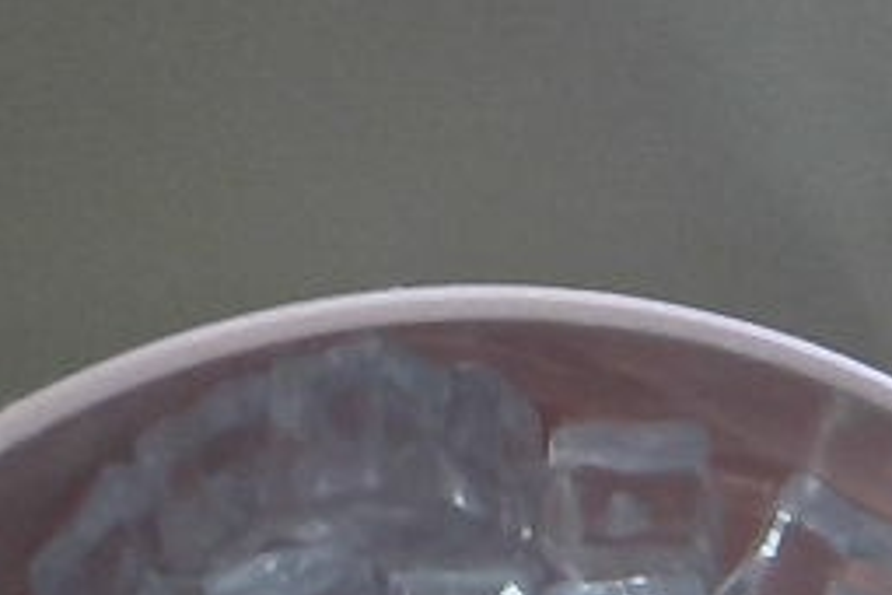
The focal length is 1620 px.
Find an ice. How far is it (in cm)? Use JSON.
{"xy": [631, 509], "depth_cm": 21.5}
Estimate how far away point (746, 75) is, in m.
0.269
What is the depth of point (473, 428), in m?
0.204
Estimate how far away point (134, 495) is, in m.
0.214
